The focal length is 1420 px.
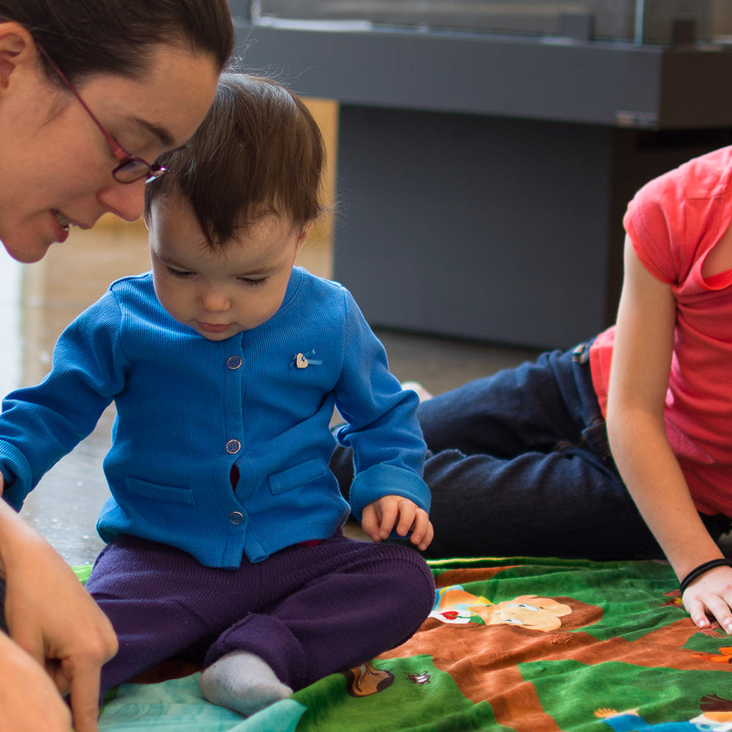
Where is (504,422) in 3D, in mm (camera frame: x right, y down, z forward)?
(183, 75, 1878)

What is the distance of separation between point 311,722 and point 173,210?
0.44 m

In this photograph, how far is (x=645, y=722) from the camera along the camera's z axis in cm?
120

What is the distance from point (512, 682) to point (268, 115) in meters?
0.55

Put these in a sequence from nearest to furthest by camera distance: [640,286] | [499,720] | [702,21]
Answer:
1. [499,720]
2. [640,286]
3. [702,21]

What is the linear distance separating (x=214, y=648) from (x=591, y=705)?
0.33 meters

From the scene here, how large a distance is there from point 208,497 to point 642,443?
1.80ft

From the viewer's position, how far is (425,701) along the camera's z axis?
1.22m

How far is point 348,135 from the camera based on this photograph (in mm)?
3106

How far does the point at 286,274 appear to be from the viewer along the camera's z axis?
1269mm

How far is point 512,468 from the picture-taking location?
5.75 ft

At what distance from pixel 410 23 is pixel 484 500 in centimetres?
144

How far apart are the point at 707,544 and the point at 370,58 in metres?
1.55

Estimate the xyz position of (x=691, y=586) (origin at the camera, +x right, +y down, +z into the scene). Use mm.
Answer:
(349, 237, 1532)

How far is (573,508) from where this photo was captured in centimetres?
170

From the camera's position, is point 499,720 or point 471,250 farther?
point 471,250

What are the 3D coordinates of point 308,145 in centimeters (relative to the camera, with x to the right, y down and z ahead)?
(-5, -20, 126)

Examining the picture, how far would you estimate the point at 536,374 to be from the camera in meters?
1.89

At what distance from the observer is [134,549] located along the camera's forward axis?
131 centimetres

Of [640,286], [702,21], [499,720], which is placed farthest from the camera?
[702,21]

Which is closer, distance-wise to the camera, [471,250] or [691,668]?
[691,668]

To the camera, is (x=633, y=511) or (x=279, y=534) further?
(x=633, y=511)

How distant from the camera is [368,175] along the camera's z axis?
3.08 metres
